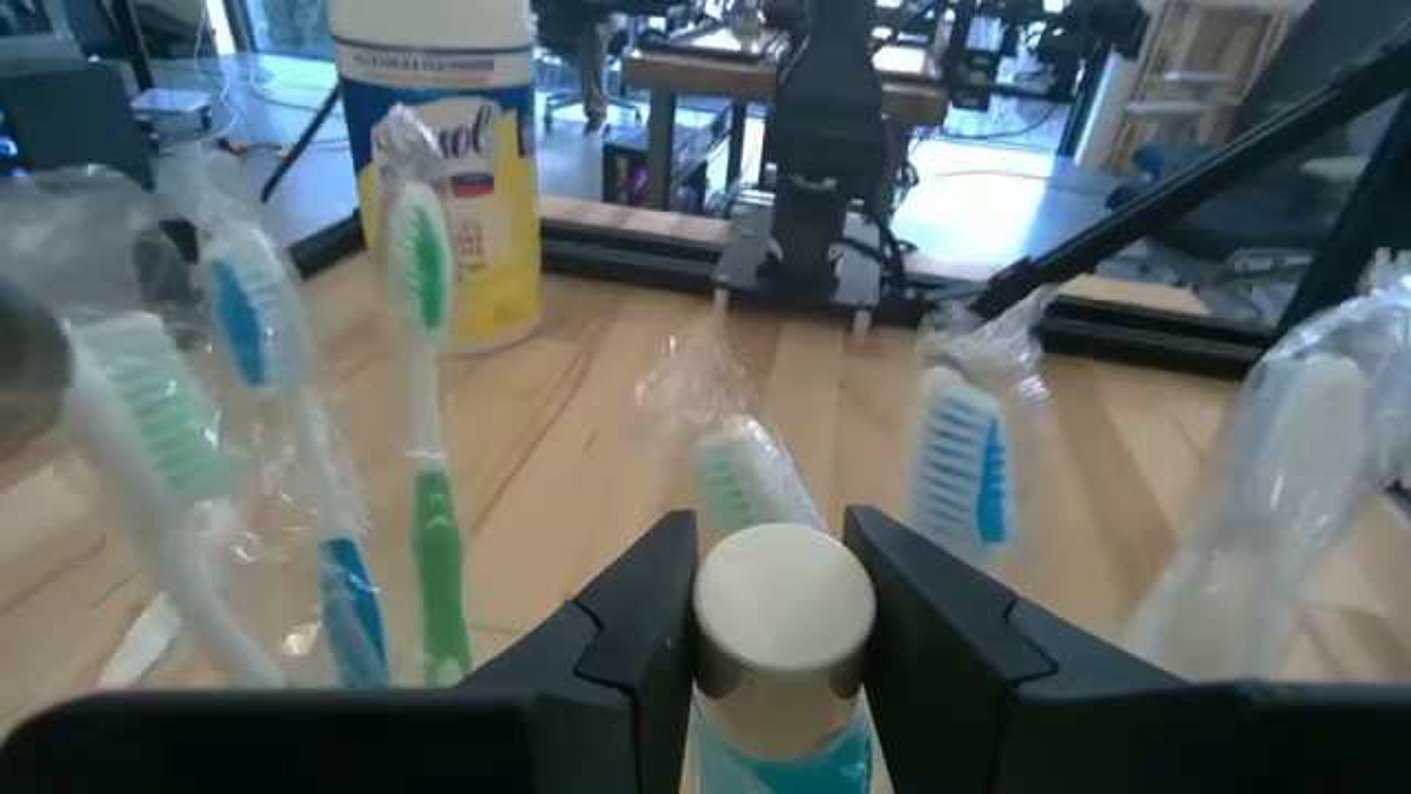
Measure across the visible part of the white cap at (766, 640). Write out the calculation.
Real span ≈ 2.0 cm
Edge pixels: (699, 640), (865, 640)
Span in pixels = 865 - 699 = 166 px
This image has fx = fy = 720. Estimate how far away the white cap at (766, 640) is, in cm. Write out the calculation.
Distance = focal length * real span / span in pixels = 720 * 2.0 / 166 = 8.7 cm
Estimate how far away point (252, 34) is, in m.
4.690
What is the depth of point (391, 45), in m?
0.362
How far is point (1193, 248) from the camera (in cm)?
203.6
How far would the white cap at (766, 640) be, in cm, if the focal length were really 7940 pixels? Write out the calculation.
Distance = focal length * real span / span in pixels = 7940 * 2.0 / 166 = 95.7 cm
